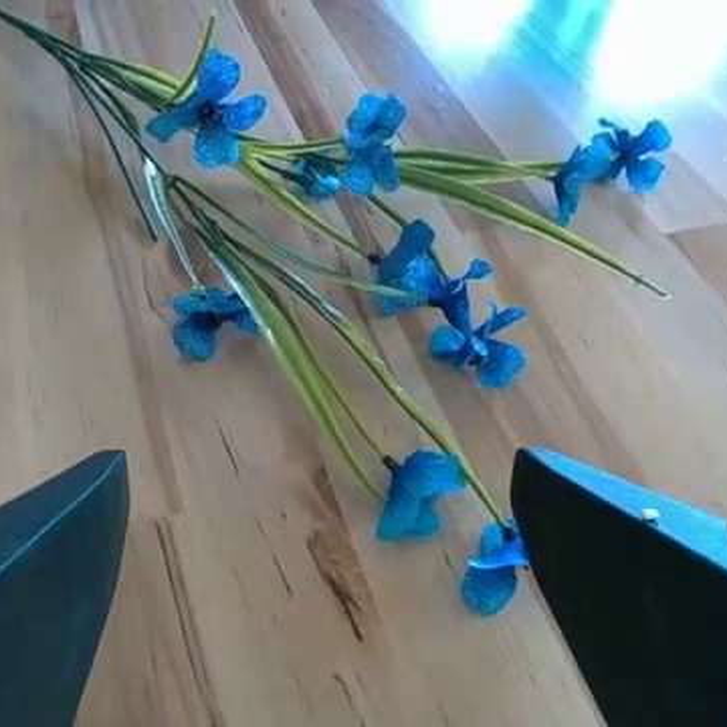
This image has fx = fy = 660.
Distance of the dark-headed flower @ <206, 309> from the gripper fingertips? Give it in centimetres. 12.6 centimeters away.
